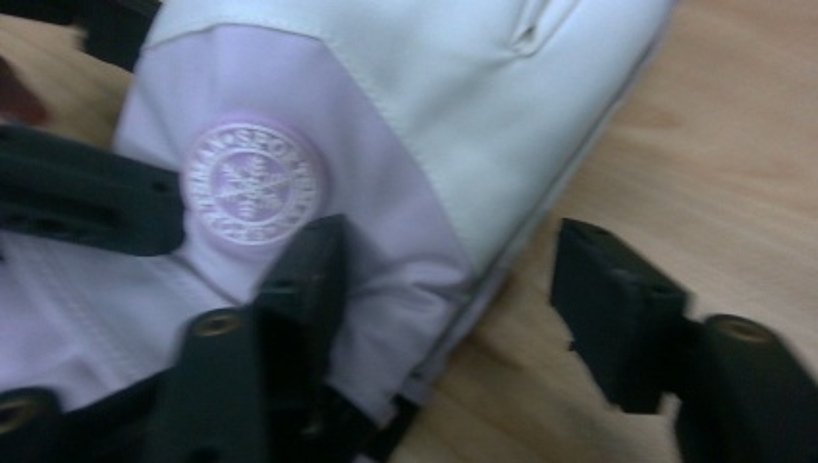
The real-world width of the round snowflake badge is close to twenty-seven millimetres.
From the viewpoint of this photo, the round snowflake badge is eighty-eight millimetres away.
